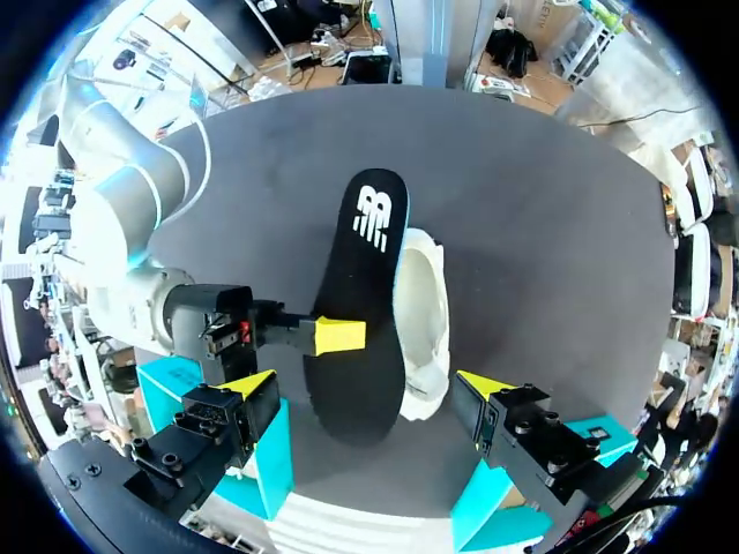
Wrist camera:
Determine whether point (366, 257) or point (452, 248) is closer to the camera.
The nearer one is point (366, 257).

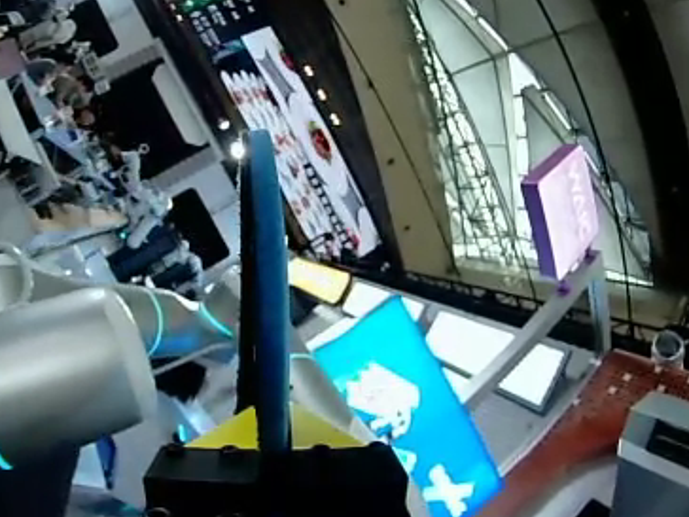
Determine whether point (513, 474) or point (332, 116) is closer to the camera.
The nearer one is point (513, 474).

